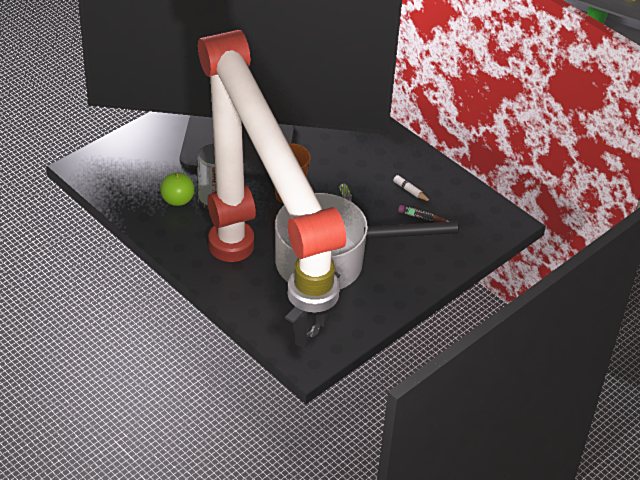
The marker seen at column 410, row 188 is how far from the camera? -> 2.79 m.
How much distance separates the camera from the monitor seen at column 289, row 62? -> 2.71 m.
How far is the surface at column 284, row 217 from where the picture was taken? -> 2.64 m.
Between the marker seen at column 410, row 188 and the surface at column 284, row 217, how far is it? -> 0.29 m.
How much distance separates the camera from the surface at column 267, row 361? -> 2.48 m.
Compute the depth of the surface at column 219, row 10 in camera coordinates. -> 2.64 m.
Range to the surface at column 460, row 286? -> 2.63 m.
